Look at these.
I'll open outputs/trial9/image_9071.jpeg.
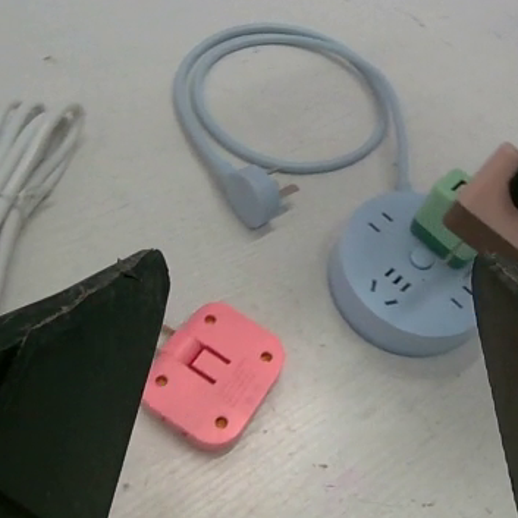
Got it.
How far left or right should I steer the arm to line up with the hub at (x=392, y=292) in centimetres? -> right 3.6
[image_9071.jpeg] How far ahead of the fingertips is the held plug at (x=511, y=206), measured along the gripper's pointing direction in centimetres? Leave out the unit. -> 7.2
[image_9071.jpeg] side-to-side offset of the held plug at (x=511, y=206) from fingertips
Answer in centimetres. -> right 7.8
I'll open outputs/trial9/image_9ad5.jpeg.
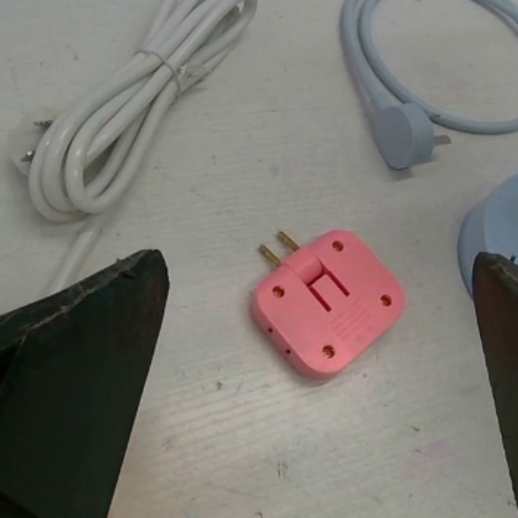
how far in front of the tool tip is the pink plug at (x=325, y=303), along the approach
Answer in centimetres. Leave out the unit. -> 5.4
